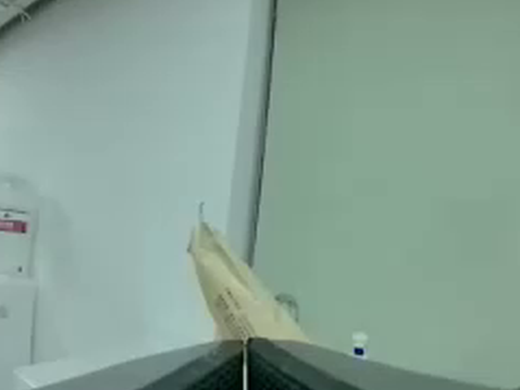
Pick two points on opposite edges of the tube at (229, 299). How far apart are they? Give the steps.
Physical size: about 3.2 cm
Endpoints: (212, 316), (255, 276)
Size in the image = sqrt((255 - 212)^2 + (316 - 276)^2) = 59 px
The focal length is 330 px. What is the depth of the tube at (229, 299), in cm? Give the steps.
Distance from the camera = focal length * physical size / size in the image = 330 * 3.2 / 59 = 17.9 cm
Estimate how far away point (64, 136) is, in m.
1.53
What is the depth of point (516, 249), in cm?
76.8
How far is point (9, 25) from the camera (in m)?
2.43
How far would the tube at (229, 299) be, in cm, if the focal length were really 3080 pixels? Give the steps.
Distance from the camera = focal length * physical size / size in the image = 3080 * 3.2 / 59 = 167.1 cm
